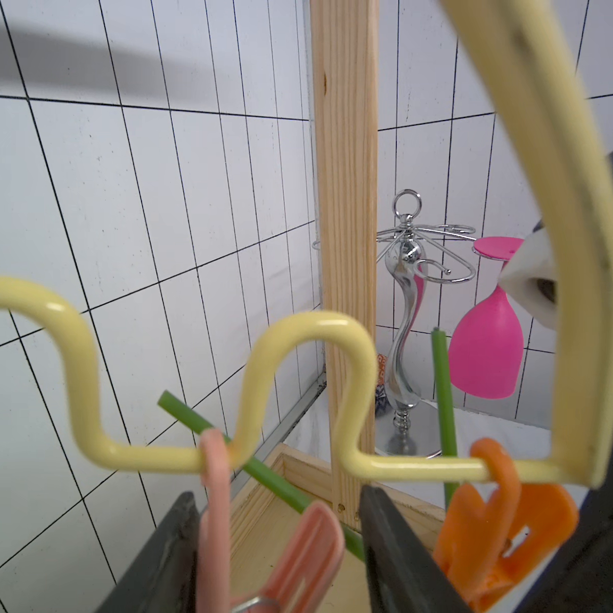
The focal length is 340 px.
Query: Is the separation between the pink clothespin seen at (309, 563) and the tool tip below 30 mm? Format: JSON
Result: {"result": true}
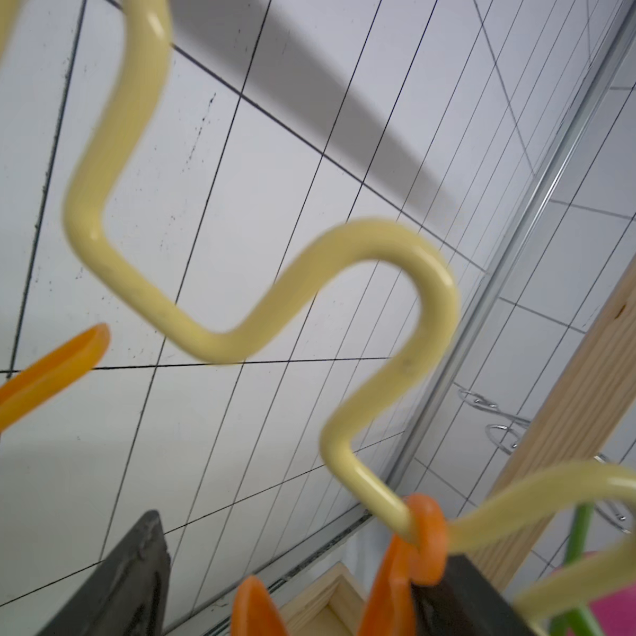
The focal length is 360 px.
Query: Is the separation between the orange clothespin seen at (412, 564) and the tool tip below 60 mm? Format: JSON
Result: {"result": true}
